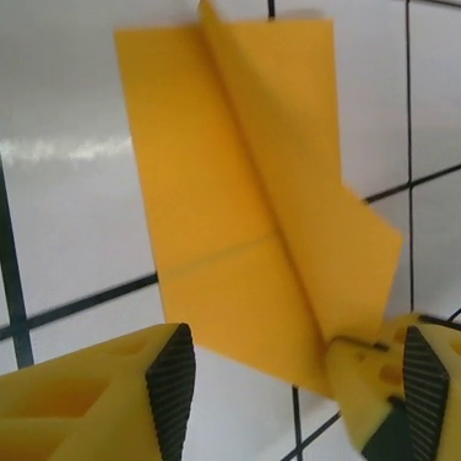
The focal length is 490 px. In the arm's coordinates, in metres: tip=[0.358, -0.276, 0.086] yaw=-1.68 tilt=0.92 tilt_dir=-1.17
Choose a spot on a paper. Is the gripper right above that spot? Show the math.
Paper: at (276, 264)
Where the gripper would land: (110, 276)
Offset right in the picture: about 0.069 m
Offset up in the picture: about -0.009 m (as if seen from straight overhead; perspective puts the point's pixel above the landing spot)
Picture right, in the arm's axes = (cos(yaw), sin(yaw)) = (cos(-1.68), sin(-1.68)) = (-0.109, -0.994)
Picture up, in the arm's axes = (-sin(yaw), cos(yaw)) = (0.994, -0.109)
Move = offset right * picture right + offset up * picture up = 0.069 * (-0.109, -0.994) + (-0.009) * (0.994, -0.109) = (-0.016, -0.068) m
New position = tip + move = (0.358, -0.276) + (-0.016, -0.068) = (0.342, -0.344) m
Distance to move = sqrt((-0.016)^2 + (-0.068)^2) = 0.070 m
Lined up (within 0.02 m)? 0.070 >= 0.02, so no
